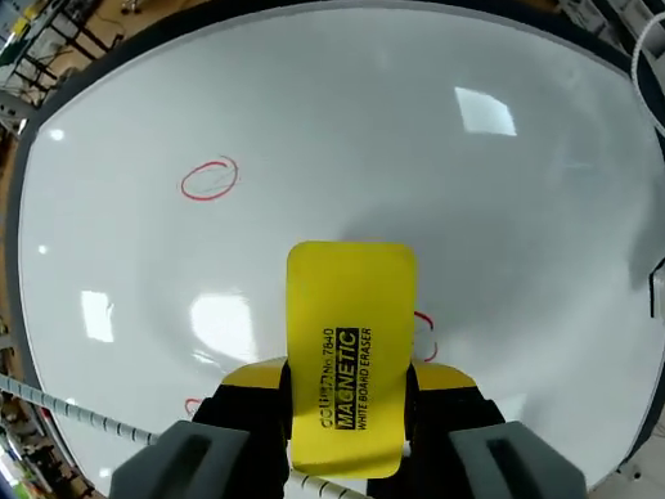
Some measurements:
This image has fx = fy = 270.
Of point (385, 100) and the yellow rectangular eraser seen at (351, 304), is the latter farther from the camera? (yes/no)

no

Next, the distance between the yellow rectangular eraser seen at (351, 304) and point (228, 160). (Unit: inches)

about 4.8 inches

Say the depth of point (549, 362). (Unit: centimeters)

about 13.8 centimeters

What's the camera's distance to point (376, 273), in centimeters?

about 9.2 centimeters

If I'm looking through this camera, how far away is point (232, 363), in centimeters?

about 15.3 centimeters

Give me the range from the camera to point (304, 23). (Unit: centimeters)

about 15.6 centimeters

